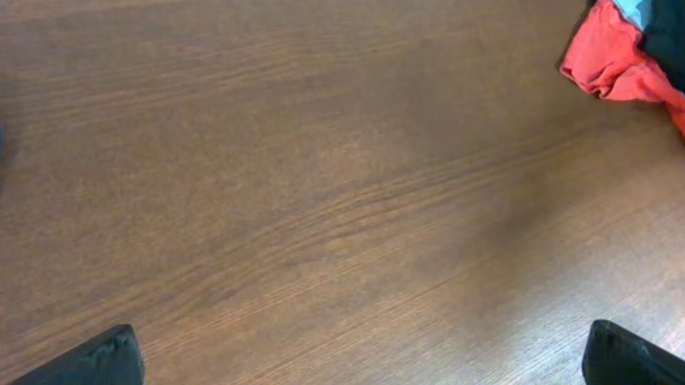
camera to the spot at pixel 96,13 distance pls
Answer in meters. Approx. 0.402 m.
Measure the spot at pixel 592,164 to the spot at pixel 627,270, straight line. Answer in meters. Approx. 0.128 m.
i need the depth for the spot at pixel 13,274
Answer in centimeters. Approx. 31.5 cm.
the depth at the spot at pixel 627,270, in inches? Approx. 19.2 in.
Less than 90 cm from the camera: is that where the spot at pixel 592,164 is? Yes.
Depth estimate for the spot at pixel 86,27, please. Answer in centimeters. Approx. 39.5 cm.
